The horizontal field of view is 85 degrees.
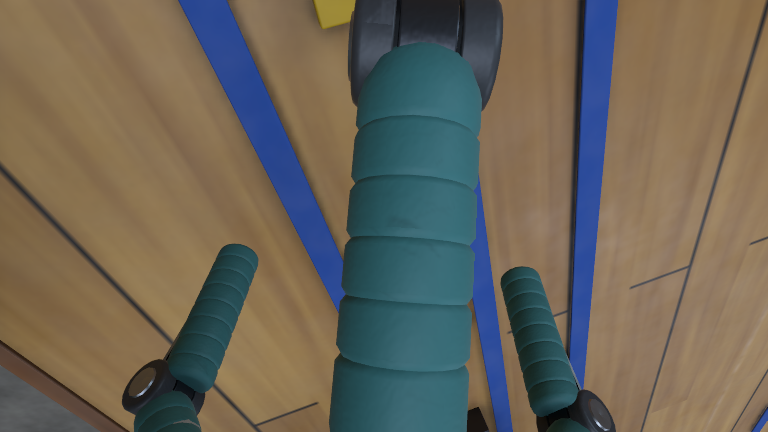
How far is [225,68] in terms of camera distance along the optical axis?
0.289 m

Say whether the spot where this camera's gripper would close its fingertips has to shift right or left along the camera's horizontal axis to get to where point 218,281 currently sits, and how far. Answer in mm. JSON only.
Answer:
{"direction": "left", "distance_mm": 53}

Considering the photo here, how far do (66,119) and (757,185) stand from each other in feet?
2.326

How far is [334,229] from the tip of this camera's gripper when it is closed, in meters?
0.272

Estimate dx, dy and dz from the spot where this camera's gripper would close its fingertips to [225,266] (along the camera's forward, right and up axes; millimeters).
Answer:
(4, -53, -21)

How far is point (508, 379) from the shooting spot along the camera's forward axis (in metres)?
0.635

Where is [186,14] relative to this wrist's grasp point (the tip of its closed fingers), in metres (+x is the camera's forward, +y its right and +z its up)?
(0.135, -0.127, 0.124)

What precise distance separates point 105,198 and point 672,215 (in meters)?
0.593

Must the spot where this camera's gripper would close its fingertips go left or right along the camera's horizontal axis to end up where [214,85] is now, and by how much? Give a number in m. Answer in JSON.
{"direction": "left", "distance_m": 0.123}

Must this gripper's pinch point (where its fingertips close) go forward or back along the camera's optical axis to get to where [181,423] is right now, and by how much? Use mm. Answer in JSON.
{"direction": "back", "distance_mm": 33}

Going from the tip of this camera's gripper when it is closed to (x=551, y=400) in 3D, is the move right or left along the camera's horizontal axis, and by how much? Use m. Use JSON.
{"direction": "right", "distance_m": 0.044}

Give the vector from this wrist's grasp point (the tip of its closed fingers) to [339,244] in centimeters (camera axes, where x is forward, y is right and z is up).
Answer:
(27.9, -4.5, -3.2)

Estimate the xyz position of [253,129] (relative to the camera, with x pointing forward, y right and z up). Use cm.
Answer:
(31.8, -10.0, 6.6)

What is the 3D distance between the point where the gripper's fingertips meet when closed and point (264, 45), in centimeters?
21.6

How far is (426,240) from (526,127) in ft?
1.230

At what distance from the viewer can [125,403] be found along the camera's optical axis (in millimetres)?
106

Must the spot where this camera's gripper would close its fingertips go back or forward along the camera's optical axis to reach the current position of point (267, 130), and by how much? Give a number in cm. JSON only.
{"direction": "forward", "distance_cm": 19.0}

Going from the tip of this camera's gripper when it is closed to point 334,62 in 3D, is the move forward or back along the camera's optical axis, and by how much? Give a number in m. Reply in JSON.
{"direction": "forward", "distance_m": 0.179}

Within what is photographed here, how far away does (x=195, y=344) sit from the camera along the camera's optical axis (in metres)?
0.114

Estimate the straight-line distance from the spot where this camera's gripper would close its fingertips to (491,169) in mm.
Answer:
291
